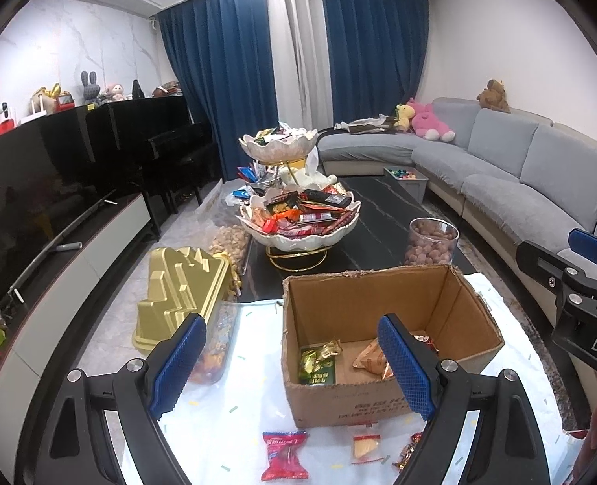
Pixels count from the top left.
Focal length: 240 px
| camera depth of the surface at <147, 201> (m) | 1.439 |
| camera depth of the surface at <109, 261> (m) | 1.051 |
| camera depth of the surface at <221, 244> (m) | 0.621 |
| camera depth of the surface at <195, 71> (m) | 1.952 |
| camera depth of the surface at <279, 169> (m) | 0.929 |
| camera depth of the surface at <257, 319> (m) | 0.428 |
